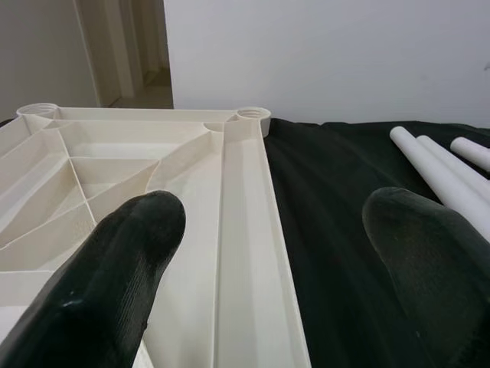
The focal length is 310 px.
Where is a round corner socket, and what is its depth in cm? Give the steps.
Position in the image: (47, 110)
Opposite edges: (19, 108), (57, 111)
Size in the image = sqrt((57 - 19)**2 + (111 - 108)**2) = 38 px
True size ~ 5.7 cm
Depth = focal length * true size / size in the image = 310 * 5.7 / 38 = 46.5 cm
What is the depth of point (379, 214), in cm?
9.1
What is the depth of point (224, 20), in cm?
46.2
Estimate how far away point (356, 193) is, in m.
0.334
